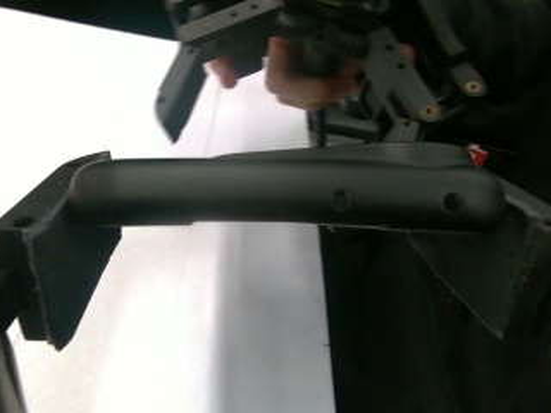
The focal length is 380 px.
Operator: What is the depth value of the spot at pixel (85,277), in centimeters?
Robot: 8.3 centimeters.
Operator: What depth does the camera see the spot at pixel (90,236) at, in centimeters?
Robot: 8.4 centimeters.
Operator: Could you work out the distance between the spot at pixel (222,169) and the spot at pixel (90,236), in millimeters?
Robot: 38 millimeters.
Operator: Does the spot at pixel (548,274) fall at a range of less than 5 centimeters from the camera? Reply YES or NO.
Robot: NO.
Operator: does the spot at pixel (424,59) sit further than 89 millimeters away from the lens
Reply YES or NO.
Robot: YES.
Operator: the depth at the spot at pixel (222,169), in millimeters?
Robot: 72 millimeters.
